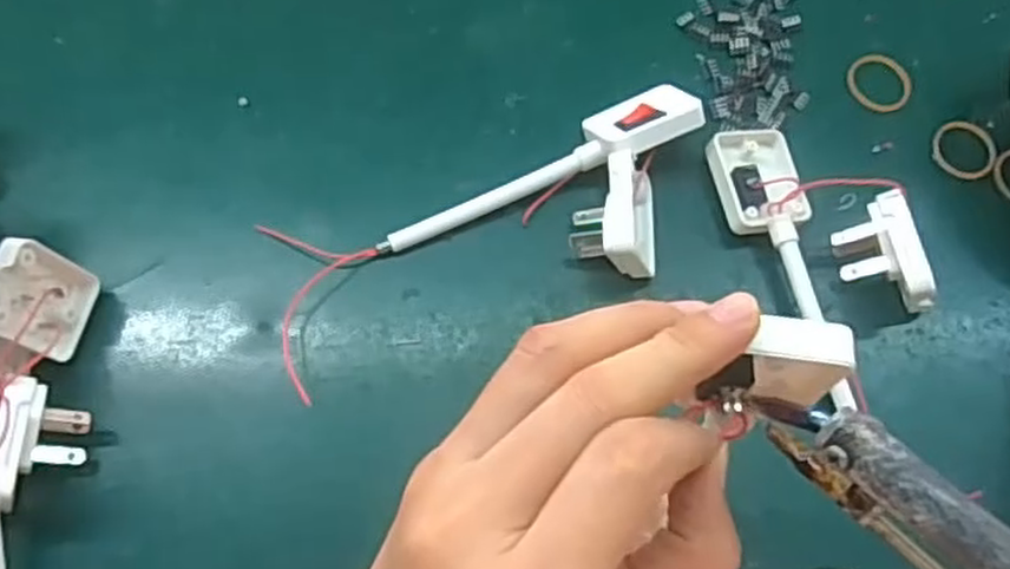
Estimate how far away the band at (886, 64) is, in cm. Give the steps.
Edges: (845, 83), (912, 83)
Real size: about 3.3 cm
Apparent size = 912 - 845 = 67 px
Focal length: about 870 px
Depth = focal length * real size / apparent size = 870 * 3.3 / 67 = 42.9 cm
